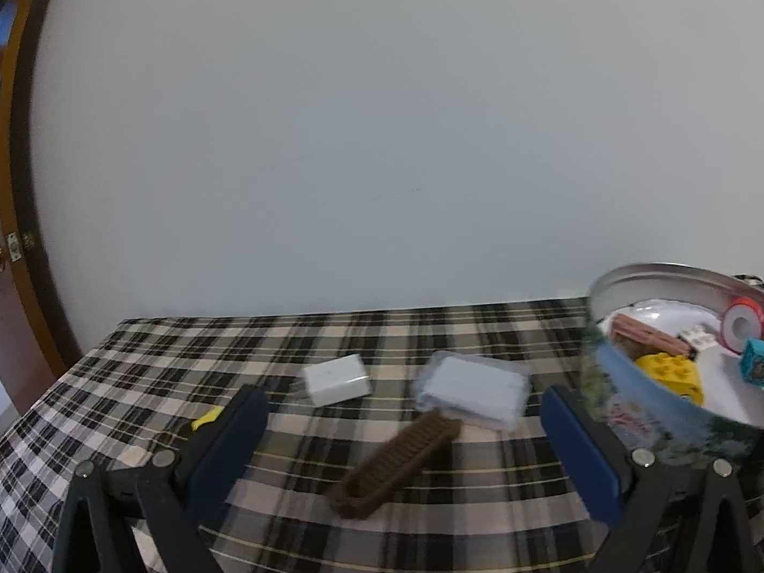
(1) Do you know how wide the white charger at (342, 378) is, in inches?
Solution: 1.9 inches
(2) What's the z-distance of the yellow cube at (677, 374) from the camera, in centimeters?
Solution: 16.1 centimeters
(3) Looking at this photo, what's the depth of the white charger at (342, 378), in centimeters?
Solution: 25.0 centimeters
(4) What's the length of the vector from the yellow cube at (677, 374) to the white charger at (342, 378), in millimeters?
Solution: 250 millimeters
